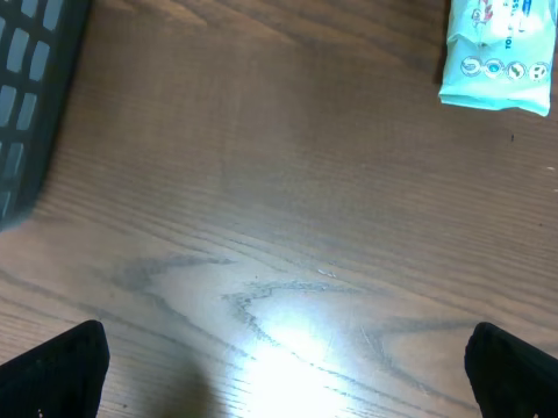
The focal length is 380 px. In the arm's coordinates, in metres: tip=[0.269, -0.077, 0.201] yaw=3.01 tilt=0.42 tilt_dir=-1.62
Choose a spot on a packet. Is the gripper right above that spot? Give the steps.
Packet: at (502, 33)
Going straight down, the gripper lands at: (291, 241)
Error right in the picture ≈ 0.145 m
Error up in the picture ≈ 0.150 m
Picture right, in the arm's axes = (cos(yaw), sin(yaw)) = (cos(3.01), sin(3.01)) = (-0.991, 0.131)
Picture up, in the arm's axes = (-sin(yaw), cos(yaw)) = (-0.131, -0.991)
Move = error right × picture right + error up × picture up = 0.145 × (-0.991, 0.131) + 0.150 × (-0.131, -0.991) = (-0.163, -0.130) m
Target = tip + move = (0.269, -0.077) + (-0.163, -0.130) = (0.106, -0.207) m
Distance to move = √((-0.163)² + (-0.130)²) = 0.208 m
Lined up (within 0.02 m)? 0.208 ≥ 0.02, so no
